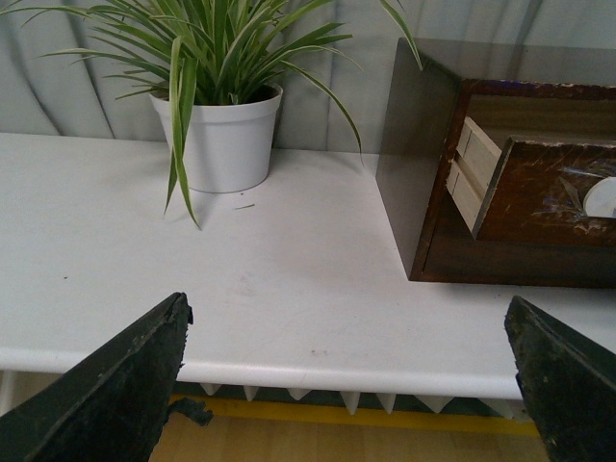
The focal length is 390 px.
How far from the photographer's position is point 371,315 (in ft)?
1.19

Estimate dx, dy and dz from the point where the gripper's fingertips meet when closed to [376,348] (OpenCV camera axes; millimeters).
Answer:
(51, 76, 230)

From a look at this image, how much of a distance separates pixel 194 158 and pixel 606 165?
1.420ft

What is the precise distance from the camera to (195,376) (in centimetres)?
30.9

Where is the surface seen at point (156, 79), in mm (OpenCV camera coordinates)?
(-243, -251, 611)

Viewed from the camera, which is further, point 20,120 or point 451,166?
point 20,120

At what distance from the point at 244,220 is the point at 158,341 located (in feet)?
1.36

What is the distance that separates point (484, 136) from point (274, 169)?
38.5 cm

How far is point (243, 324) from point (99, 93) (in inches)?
20.60

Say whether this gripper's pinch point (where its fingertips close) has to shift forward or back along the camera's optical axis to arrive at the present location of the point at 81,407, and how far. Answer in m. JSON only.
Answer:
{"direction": "back", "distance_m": 0.041}

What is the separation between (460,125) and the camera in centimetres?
30.8

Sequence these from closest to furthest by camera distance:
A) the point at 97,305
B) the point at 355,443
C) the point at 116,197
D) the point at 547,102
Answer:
the point at 547,102, the point at 97,305, the point at 116,197, the point at 355,443

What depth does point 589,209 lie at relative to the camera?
0.25 metres

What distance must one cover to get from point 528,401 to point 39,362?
0.35m

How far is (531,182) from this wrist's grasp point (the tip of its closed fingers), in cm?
20.2

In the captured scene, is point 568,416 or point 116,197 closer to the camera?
point 568,416

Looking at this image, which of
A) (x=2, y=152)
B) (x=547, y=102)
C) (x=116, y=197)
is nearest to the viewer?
(x=547, y=102)

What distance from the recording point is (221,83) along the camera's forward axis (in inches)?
19.05

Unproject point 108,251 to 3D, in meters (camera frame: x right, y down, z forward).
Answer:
(-0.221, 0.017, 0.423)

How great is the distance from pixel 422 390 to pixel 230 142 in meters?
0.36

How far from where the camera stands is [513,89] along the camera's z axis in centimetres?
29.3

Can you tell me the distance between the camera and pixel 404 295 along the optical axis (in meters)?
0.39

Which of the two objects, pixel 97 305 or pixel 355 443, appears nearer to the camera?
pixel 97 305

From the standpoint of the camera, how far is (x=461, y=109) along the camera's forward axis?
11.89 inches

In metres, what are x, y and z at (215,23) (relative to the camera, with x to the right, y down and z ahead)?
(-0.111, -0.254, 0.456)

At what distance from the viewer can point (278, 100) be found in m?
0.52

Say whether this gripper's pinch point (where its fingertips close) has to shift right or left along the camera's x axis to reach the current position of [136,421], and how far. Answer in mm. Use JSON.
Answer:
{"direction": "left", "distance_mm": 43}
